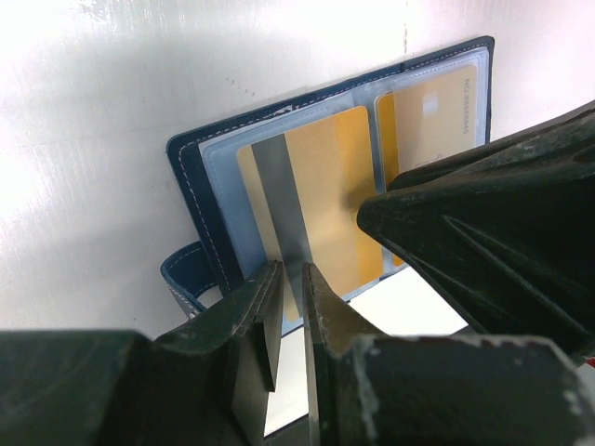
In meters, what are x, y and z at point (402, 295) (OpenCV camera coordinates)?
(0.058, 0.040, 0.210)

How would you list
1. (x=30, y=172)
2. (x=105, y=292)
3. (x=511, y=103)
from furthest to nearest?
(x=511, y=103) > (x=105, y=292) > (x=30, y=172)

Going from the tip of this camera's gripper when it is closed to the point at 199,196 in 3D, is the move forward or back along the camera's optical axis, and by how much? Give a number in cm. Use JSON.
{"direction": "back", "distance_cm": 2.5}

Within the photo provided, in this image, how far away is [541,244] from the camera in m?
0.097

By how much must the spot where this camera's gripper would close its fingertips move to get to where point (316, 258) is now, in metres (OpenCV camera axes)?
(0.011, -0.002, 0.006)

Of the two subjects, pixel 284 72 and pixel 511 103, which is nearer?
pixel 284 72

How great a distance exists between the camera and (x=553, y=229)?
9.4 cm

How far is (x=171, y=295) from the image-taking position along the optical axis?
138 mm

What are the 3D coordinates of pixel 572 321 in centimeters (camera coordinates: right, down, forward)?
(7.3, 2.6, 9.7)

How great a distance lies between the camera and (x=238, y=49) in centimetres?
11.8

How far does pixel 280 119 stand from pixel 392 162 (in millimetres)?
56

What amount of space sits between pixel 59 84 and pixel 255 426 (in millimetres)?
105

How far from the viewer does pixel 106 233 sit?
0.389 feet

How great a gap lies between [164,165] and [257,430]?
84mm

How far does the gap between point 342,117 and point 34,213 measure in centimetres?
10.6

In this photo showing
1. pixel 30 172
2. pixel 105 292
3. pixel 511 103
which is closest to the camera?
pixel 30 172

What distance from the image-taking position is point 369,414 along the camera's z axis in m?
0.030

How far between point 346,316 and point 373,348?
0.055 meters

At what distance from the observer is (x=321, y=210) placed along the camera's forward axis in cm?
14.8

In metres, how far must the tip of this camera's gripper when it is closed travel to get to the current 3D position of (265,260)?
0.012

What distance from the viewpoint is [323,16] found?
12.8 cm

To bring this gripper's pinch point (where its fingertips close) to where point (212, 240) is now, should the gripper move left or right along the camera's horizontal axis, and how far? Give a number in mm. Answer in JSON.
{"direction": "left", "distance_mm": 28}

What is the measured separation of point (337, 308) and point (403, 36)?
0.384 feet

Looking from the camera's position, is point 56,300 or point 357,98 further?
point 357,98

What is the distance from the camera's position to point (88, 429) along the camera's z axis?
0.097ft

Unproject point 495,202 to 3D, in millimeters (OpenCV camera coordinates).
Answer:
(54, -7, 101)

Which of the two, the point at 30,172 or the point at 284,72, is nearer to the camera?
the point at 30,172
